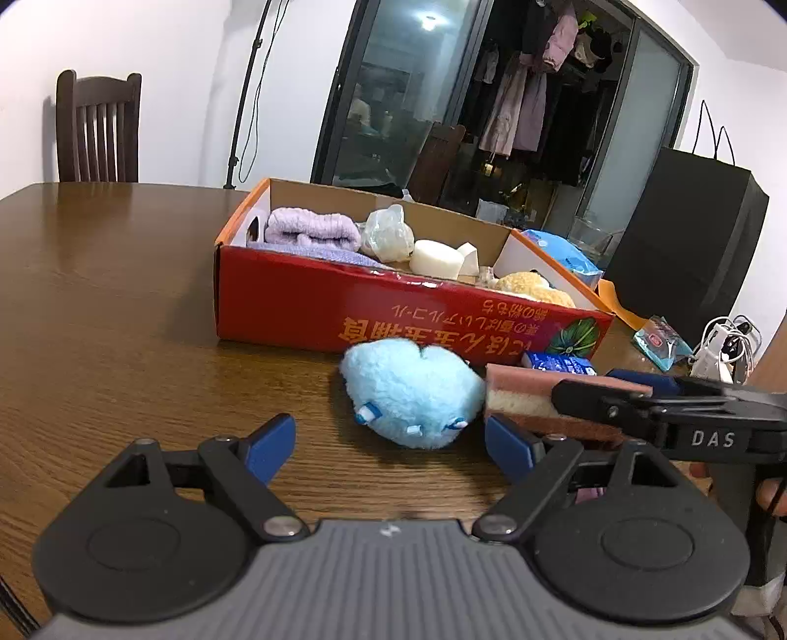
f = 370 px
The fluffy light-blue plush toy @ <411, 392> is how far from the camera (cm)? It's 19.1 cm away.
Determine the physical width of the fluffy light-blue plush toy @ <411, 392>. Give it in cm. Best guess: 8.4 cm.
